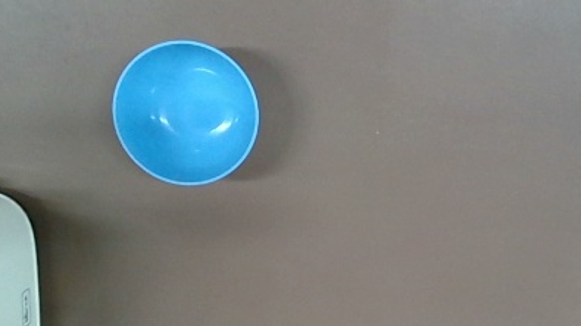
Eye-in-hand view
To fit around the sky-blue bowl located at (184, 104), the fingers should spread 0.132 m.
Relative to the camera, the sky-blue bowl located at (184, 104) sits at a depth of 0.566 m.
